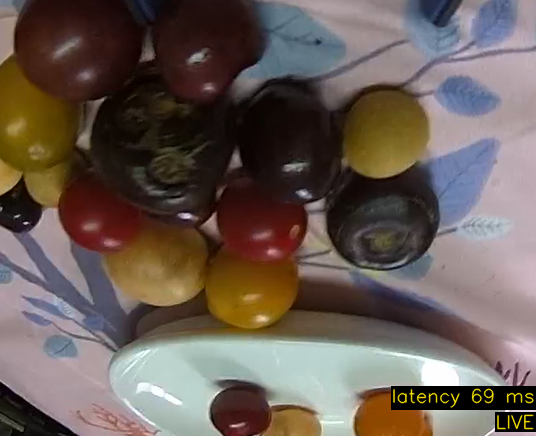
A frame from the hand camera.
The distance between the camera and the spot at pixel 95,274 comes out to 9.3 in.
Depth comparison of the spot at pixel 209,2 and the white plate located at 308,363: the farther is the white plate located at 308,363.
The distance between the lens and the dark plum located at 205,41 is 4.0 in.
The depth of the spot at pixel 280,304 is 6.8 in.
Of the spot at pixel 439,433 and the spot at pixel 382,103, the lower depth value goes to the spot at pixel 382,103.
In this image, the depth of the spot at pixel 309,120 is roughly 4.7 in.
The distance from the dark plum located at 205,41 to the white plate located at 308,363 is 8.1 in.
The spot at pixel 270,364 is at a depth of 10.3 in.
